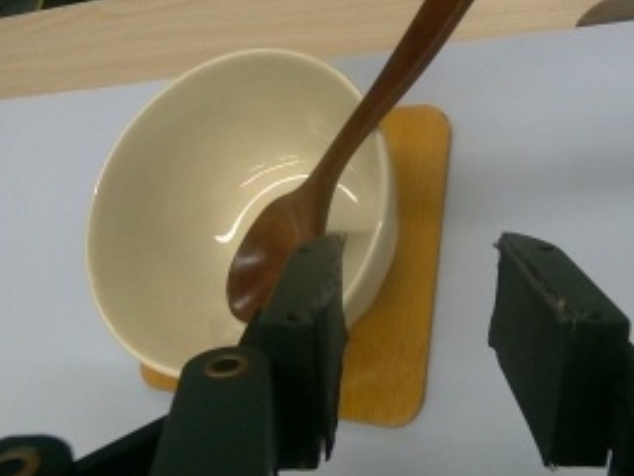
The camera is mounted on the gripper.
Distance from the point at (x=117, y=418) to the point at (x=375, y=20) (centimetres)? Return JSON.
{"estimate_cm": 24.9}
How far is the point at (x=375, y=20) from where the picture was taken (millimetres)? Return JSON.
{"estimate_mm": 297}
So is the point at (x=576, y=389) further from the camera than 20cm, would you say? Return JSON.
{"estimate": false}
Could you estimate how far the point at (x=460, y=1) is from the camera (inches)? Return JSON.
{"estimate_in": 5.3}
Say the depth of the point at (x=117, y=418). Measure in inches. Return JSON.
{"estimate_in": 10.4}
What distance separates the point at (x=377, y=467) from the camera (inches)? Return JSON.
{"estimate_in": 8.1}
